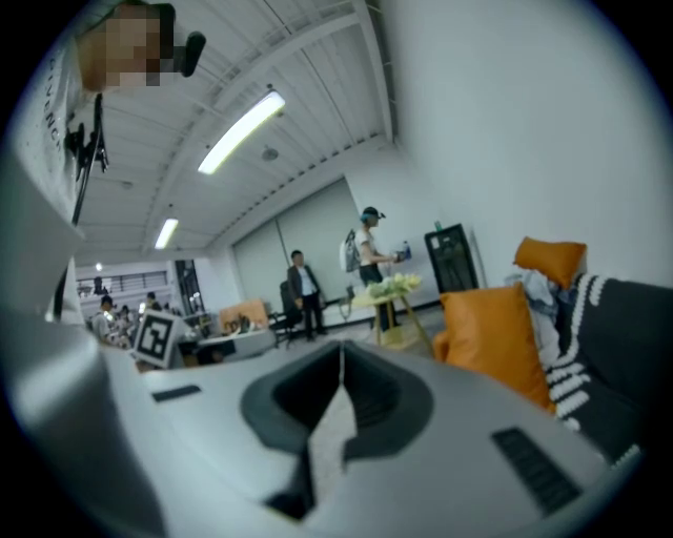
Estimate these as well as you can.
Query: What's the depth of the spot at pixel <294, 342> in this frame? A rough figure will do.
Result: Roughly 2.58 metres.
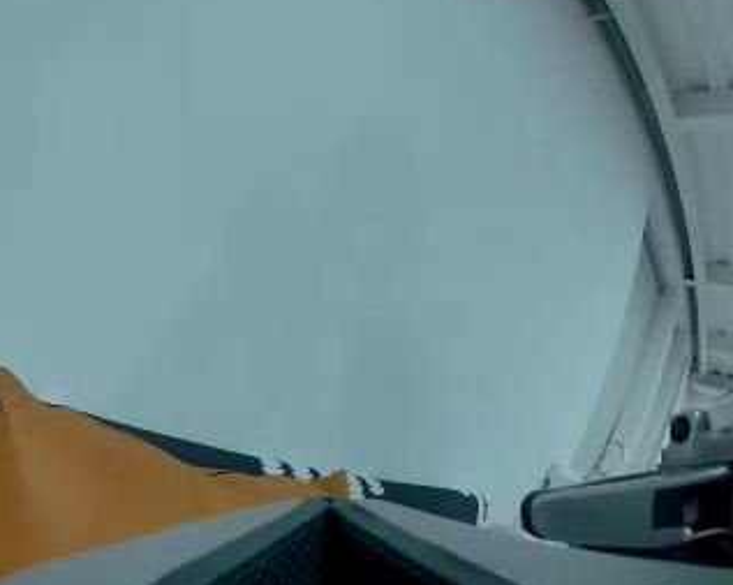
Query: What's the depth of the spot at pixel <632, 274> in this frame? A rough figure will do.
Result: Roughly 1.72 metres.
